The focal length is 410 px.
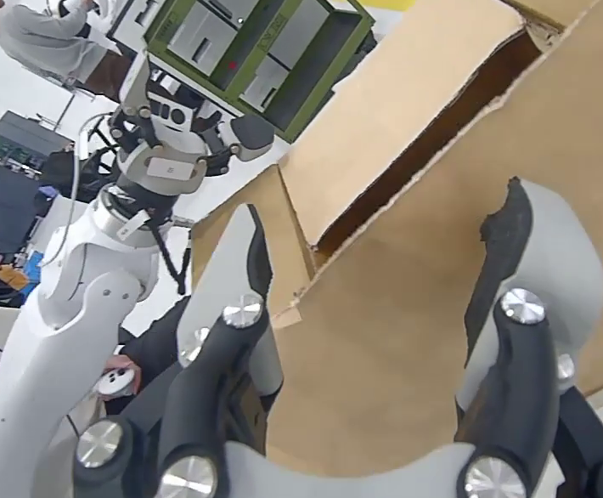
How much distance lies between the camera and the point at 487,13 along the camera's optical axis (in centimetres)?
23.1

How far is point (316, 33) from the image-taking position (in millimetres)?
1788

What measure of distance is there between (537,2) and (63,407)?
1.772ft

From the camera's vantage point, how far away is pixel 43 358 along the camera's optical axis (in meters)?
0.425

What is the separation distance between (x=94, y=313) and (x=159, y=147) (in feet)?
0.588

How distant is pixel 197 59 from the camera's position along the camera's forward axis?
181.6 centimetres

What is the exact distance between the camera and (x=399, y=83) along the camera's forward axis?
0.977 feet

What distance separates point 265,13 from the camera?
1.608 metres

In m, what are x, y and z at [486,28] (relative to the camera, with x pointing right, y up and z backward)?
(0.114, 0.140, -0.231)

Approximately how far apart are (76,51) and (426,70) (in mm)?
2711

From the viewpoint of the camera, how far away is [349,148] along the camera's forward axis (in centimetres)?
32.9

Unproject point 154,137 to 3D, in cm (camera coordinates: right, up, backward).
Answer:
(-13.3, 9.9, -37.1)

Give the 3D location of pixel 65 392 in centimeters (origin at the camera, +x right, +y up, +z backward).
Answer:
(-23.6, -14.2, -44.4)

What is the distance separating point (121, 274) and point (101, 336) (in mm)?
65

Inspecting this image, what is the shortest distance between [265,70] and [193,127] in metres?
1.611

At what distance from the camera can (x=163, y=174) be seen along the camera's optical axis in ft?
1.302

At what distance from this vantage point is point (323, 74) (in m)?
1.651

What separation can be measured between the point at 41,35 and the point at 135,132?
2.447 m
